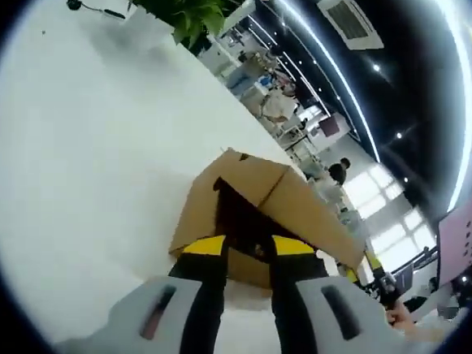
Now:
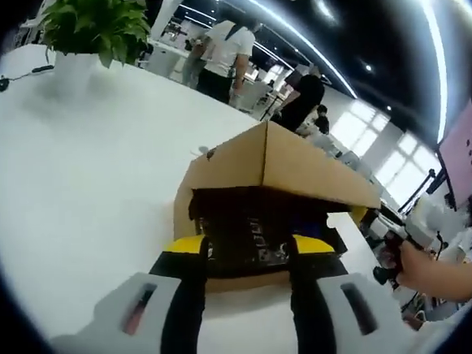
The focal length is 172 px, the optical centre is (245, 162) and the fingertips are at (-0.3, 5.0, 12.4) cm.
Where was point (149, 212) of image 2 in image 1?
[170, 177]
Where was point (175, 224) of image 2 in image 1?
[189, 200]
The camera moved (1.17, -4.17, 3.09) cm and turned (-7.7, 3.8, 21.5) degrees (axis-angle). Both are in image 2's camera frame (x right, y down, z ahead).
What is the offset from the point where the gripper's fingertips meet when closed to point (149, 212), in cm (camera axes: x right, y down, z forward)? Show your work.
Same point in image 1: (170, 177)
Lens distortion: too large to triangulate
Depth: about 22.4 cm
Right of the camera: about -14.5 cm
Down from the camera: about 7.5 cm
Offset = (right, down, depth) - fingertips = (-14.5, 7.5, 22.4) - (-0.3, 5.0, 12.4) = (-14.2, 2.5, 10.0) cm
Between the fingers? no
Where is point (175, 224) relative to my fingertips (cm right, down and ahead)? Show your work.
Same point in image 1: (189, 200)
Lens distortion: too large to triangulate
Depth: about 21.8 cm
Right of the camera: about -9.8 cm
Down from the camera: about 8.7 cm
Offset = (right, down, depth) - fingertips = (-9.8, 8.7, 21.8) - (-0.3, 5.0, 12.4) = (-9.5, 3.7, 9.4) cm
Between the fingers? no
